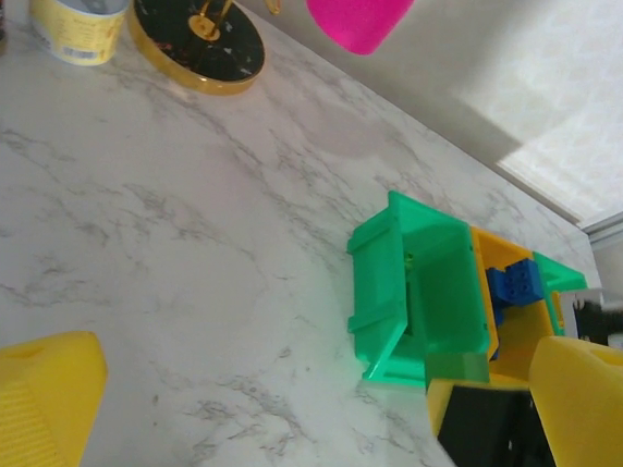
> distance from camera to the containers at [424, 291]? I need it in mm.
Its depth is about 504 millimetres.
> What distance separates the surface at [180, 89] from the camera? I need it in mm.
About 442 millimetres from the camera.
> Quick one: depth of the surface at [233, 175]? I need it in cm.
The depth is 43.3 centimetres.
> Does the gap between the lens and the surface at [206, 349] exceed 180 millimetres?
yep
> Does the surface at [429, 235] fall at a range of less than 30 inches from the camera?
yep
